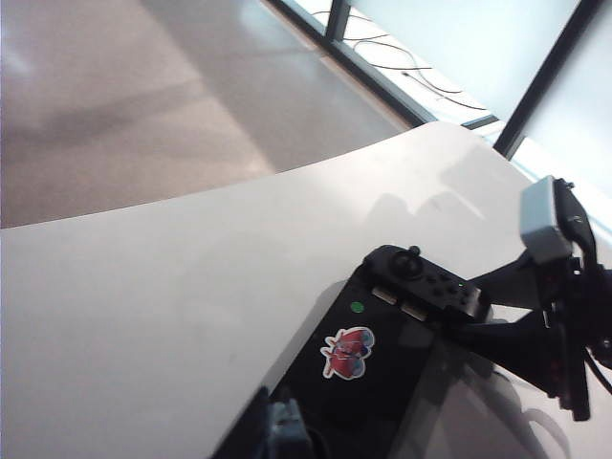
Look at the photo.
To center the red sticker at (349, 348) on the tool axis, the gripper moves 1 in to the right and 6 in down.
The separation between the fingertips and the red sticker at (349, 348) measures 9 in.
